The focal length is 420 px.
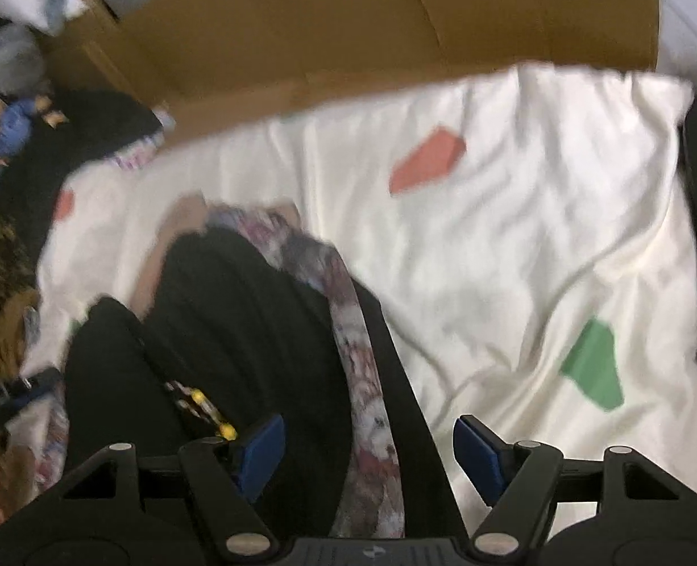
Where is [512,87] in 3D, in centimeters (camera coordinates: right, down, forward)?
(13.7, -17.1, 31.8)

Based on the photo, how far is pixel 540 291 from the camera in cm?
23.3

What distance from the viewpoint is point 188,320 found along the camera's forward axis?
0.33m

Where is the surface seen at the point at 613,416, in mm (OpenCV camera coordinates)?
(138, 68, 181)

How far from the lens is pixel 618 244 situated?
0.22m

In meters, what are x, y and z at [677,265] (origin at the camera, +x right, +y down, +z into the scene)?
(0.194, -0.016, 0.195)

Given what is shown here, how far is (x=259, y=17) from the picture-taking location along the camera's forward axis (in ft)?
1.59

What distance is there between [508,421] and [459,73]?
1.171ft

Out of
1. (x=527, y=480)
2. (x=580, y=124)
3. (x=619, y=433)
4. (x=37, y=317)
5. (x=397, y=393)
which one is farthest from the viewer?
(x=37, y=317)

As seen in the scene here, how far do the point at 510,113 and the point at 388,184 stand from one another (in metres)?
0.12

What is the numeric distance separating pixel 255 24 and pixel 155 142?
0.28 metres

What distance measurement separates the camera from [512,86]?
0.32m

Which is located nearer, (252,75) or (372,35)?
(372,35)

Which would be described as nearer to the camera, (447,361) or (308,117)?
(447,361)

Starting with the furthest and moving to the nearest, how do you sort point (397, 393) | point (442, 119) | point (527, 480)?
point (442, 119) > point (397, 393) > point (527, 480)

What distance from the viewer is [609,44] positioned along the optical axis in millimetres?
304

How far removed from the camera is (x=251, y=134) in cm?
46.7

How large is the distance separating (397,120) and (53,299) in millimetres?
532

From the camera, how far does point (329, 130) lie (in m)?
0.41

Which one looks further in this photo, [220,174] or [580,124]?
[220,174]

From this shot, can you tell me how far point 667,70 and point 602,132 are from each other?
0.523 ft

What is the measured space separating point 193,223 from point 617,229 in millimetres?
394

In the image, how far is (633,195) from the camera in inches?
9.02
